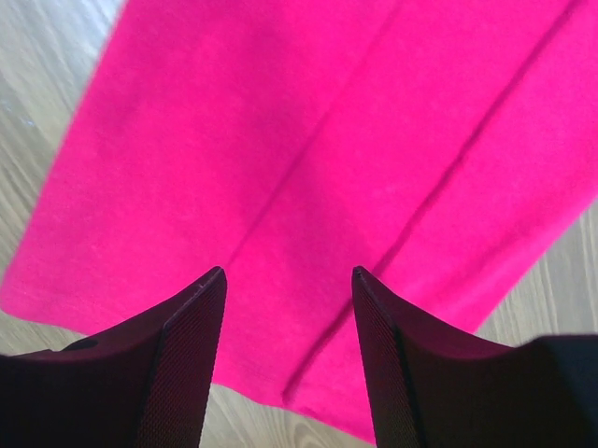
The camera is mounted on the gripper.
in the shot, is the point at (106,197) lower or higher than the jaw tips higher
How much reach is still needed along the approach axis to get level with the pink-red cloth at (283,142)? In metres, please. 0.077
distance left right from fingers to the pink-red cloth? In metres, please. 0.003 to the left
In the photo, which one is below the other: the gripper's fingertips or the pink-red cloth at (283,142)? the gripper's fingertips
